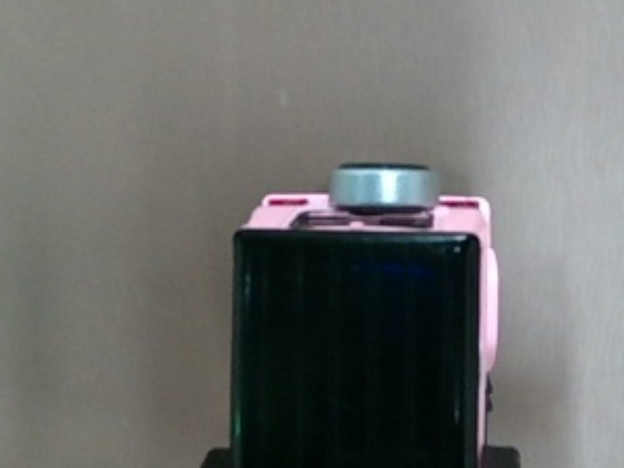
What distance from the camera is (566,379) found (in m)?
0.177

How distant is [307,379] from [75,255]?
3.25 inches

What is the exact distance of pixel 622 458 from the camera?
0.176 m

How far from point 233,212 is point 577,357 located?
84mm

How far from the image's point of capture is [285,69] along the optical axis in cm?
18.3

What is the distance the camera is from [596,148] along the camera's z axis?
0.173 meters

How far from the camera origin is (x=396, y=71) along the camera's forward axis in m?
0.179

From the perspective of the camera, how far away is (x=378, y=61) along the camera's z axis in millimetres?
179

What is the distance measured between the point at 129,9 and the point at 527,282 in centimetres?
11.0

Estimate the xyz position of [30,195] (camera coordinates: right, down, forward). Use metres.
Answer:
(-0.064, -0.009, 0.193)

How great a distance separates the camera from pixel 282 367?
0.133 meters

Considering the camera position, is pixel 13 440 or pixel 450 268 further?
pixel 13 440

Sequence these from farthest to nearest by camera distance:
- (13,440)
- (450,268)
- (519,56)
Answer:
1. (13,440)
2. (519,56)
3. (450,268)

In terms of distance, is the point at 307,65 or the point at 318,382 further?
the point at 307,65

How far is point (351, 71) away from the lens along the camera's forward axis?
0.181 meters

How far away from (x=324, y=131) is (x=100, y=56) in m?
0.055

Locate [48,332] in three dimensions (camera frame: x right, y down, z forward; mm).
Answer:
(-60, 22, 194)

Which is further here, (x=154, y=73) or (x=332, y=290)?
(x=154, y=73)

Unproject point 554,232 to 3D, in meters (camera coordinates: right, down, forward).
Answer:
(0.054, 0.000, 0.175)

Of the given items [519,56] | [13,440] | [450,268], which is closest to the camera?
[450,268]

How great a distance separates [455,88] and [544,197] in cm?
3.2

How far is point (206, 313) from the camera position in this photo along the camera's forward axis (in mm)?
188
